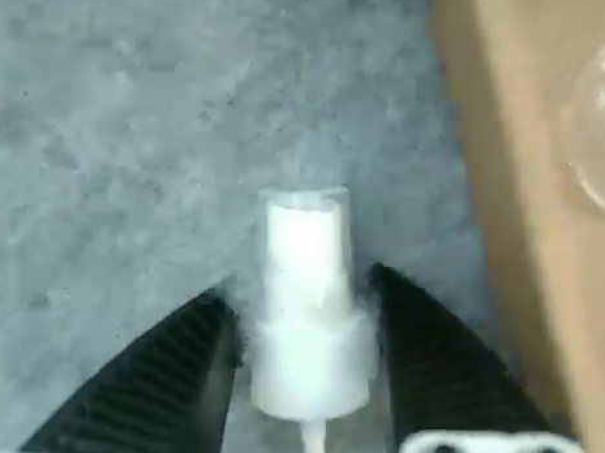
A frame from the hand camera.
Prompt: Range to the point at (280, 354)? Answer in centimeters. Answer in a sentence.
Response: The point at (280, 354) sits 10.9 centimeters from the camera.

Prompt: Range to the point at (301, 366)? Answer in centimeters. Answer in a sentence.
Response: The point at (301, 366) sits 10.8 centimeters from the camera.

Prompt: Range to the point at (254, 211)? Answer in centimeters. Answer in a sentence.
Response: The point at (254, 211) sits 11.0 centimeters from the camera.

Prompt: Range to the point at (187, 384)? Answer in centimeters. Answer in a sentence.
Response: The point at (187, 384) sits 9.6 centimeters from the camera.

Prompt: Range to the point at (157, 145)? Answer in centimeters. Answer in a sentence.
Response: The point at (157, 145) sits 10.8 centimeters from the camera.

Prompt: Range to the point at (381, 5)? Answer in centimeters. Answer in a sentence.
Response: The point at (381, 5) sits 10.0 centimeters from the camera.

